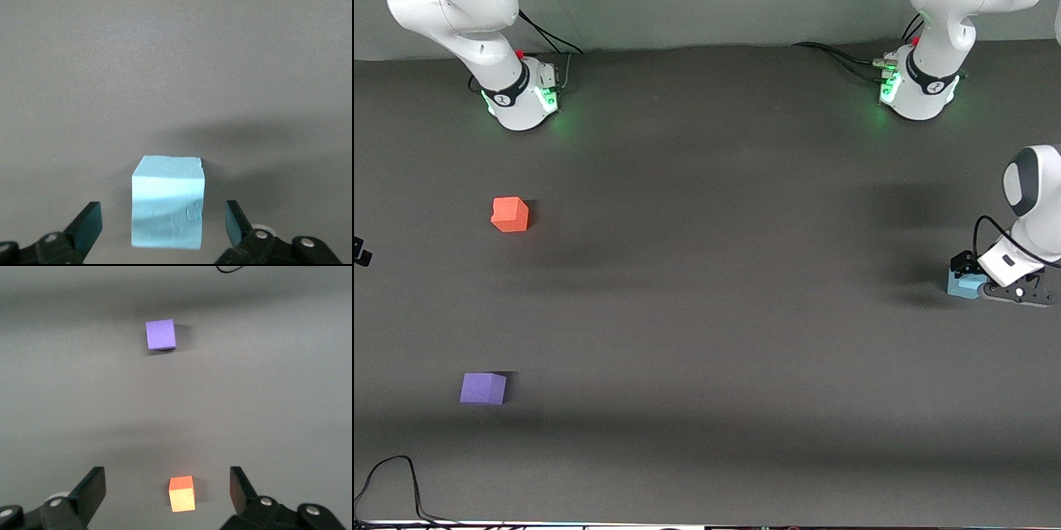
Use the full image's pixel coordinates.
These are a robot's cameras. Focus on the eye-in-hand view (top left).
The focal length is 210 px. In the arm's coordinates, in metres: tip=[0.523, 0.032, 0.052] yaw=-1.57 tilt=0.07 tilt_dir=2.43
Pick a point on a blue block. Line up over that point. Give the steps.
Blue block: pixel (169, 202)
Where the gripper would land: (164, 214)
Offset right in the image ~ 0.004 m
Offset up in the image ~ 0.011 m
Image right, in the arm's axes = (cos(yaw), sin(yaw)) = (cos(-1.57), sin(-1.57)) = (0.001, -1.000)
Image up, in the arm's axes = (-sin(yaw), cos(yaw)) = (1.000, 0.001)
Move = offset right * image right + offset up * image up = 0.004 * (0.001, -1.000) + 0.011 * (1.000, 0.001) = (0.011, -0.004) m
New position = tip + move = (0.523, 0.032) + (0.011, -0.004) = (0.534, 0.028) m
Distance to move = sqrt(0.011**2 + (-0.004)**2) = 0.012 m
Lined up before moving (within 0.02 m)? 0.012 < 0.02, so yes
